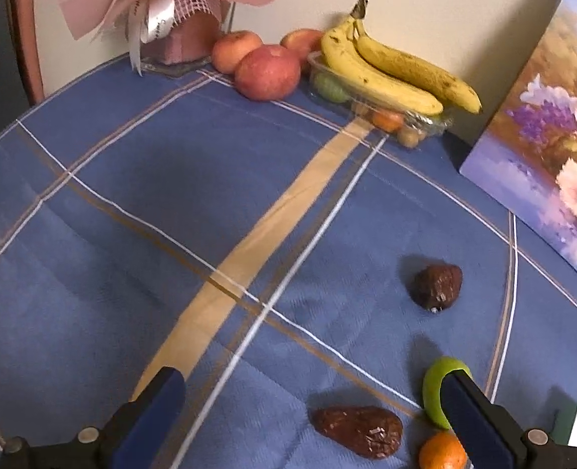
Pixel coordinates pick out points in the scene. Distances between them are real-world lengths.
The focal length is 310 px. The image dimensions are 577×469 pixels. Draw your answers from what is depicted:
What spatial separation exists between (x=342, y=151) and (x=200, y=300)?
0.204 meters

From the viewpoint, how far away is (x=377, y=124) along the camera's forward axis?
0.350m

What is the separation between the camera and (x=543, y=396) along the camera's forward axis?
0.186 metres

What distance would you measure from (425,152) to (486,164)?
0.256 feet

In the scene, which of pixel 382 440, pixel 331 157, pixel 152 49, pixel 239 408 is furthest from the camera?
pixel 152 49

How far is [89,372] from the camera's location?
0.501 ft

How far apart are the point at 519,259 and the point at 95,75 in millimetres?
610

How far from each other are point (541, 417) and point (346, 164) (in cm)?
31.7

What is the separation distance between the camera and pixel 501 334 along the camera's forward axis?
21.7cm

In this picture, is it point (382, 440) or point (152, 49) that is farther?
point (152, 49)

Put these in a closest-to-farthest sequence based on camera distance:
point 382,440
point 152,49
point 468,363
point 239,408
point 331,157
point 382,440 < point 239,408 < point 468,363 < point 331,157 < point 152,49

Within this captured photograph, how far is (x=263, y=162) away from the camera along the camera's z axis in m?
0.278

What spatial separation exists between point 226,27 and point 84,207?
316 millimetres

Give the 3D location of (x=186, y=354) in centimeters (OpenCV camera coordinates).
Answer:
(-6.5, 7.2, 17.3)

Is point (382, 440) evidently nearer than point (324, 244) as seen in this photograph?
Yes

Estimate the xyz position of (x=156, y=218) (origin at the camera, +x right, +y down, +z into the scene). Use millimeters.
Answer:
(-103, -14, 225)

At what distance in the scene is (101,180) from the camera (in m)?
0.239

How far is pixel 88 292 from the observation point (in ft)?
0.599

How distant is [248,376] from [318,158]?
0.684ft

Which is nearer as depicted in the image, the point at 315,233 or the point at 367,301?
the point at 367,301

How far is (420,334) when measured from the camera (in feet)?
0.679

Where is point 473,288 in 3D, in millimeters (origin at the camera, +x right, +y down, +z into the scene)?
(168, 44, 240)

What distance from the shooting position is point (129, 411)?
0.224 ft
